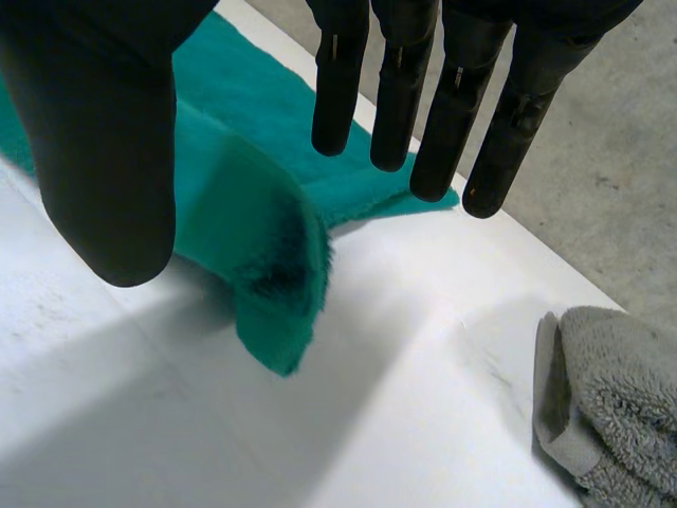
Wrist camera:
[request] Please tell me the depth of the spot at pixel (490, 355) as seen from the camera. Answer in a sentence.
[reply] Its depth is about 26.5 cm.
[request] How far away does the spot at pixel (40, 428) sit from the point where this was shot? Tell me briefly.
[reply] 11.4 cm or so.
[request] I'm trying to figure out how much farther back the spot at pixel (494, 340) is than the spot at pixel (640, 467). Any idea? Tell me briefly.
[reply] 10.0 cm, approximately.
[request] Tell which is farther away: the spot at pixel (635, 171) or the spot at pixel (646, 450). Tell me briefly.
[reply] The spot at pixel (635, 171), by depth.
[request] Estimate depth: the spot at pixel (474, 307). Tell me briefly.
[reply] Roughly 30.4 cm from the viewpoint.
